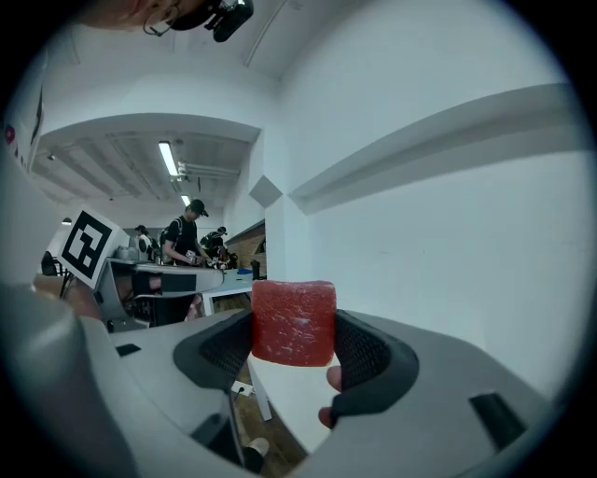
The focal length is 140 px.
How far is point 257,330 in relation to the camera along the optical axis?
8.7cm

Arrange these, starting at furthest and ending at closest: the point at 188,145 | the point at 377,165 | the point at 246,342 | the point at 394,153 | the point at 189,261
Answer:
the point at 188,145
the point at 189,261
the point at 377,165
the point at 394,153
the point at 246,342

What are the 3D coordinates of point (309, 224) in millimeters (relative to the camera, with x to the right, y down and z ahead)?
(85, -107, 1038)

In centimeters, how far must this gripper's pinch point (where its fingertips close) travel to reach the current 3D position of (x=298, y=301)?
2.2

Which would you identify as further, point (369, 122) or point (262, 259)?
point (262, 259)

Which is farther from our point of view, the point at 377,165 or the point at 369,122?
the point at 377,165

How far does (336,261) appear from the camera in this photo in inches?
32.48

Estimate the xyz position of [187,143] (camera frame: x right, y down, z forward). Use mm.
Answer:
(-2085, -1801, 1939)

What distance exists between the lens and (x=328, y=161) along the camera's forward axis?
648 mm

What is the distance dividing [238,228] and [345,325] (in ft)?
9.783

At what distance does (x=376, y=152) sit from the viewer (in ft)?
1.670

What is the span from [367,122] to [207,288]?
73.0 cm

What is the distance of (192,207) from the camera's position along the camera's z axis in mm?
1271

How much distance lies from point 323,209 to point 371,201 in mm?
344

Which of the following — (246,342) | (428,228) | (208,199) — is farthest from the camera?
(208,199)

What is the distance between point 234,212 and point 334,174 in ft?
9.778

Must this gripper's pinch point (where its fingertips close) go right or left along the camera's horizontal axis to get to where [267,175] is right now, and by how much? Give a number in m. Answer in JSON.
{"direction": "left", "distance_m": 0.210}

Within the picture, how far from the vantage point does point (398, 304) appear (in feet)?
1.661

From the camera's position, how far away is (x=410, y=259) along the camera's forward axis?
0.480 meters

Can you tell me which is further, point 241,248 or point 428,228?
point 241,248

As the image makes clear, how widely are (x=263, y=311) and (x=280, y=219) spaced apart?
3.195ft

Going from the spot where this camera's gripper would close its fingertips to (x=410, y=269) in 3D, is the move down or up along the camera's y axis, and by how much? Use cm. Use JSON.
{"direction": "down", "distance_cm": 7.1}

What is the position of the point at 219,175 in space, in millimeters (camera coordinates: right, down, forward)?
(-1789, -1463, 2829)

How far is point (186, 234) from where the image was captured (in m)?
1.300

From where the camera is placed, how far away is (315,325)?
0.278ft

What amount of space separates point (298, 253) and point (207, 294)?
2.849 ft

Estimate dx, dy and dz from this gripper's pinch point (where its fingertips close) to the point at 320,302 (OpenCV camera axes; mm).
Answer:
(22, -11, -17)
